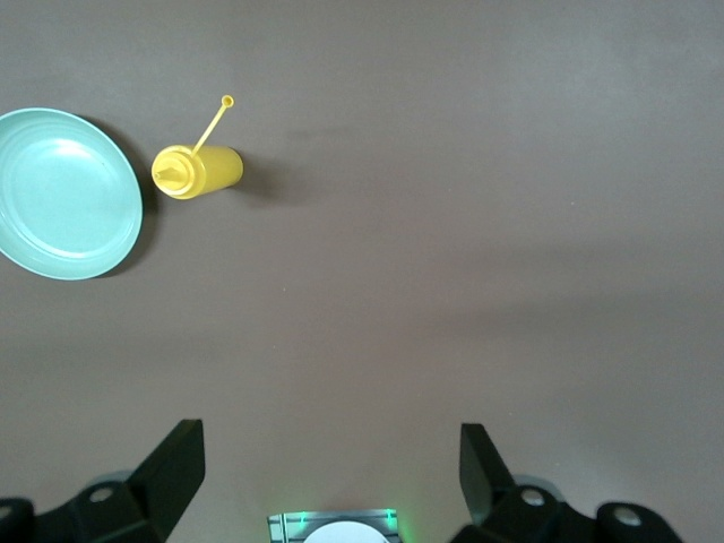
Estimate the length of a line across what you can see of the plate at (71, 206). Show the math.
Actual size ~ 19.6 cm
Edges: (71, 114), (71, 279)
Apparent size = 279 - 114 = 165 px
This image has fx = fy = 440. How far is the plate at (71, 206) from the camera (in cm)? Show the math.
Depth = focal length * actual size / apparent size = 440 * 19.6 / 165 = 52.3 cm
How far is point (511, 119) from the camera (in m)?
0.517
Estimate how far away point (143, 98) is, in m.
0.504
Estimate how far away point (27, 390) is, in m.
0.602
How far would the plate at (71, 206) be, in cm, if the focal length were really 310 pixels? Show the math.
Depth = focal length * actual size / apparent size = 310 * 19.6 / 165 = 36.8 cm
